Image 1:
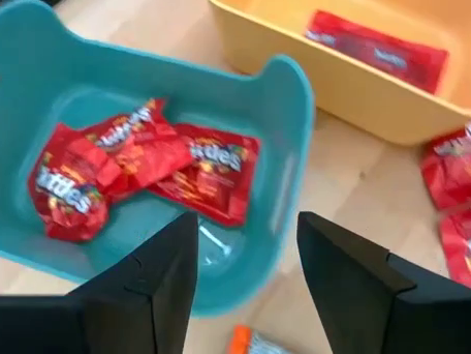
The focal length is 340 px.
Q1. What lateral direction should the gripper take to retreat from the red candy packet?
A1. left

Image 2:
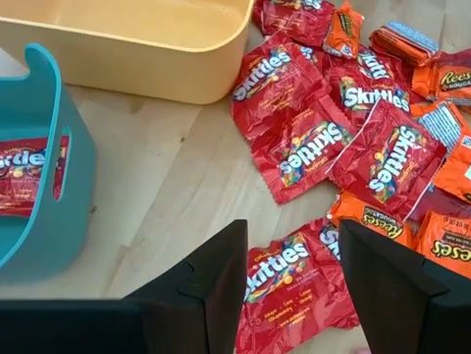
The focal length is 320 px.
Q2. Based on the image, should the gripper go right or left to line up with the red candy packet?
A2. left

